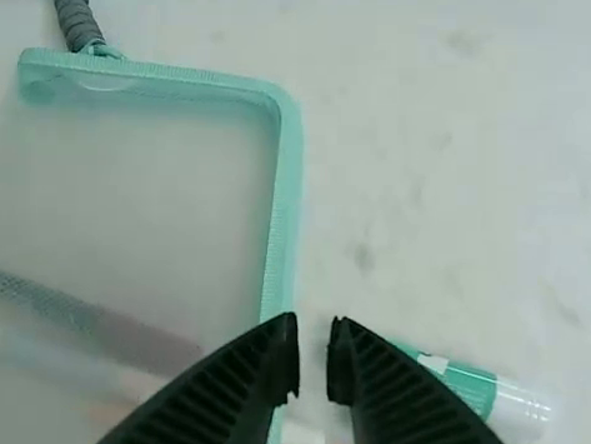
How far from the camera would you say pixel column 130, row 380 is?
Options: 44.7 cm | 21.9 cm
21.9 cm
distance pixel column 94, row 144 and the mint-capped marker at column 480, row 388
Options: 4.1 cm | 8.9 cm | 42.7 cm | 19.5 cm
19.5 cm
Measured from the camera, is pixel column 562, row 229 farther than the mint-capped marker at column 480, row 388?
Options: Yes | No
Yes
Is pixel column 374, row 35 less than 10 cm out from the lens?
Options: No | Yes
No
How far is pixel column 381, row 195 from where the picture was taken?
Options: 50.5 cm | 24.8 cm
24.8 cm
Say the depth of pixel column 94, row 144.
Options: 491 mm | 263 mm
263 mm
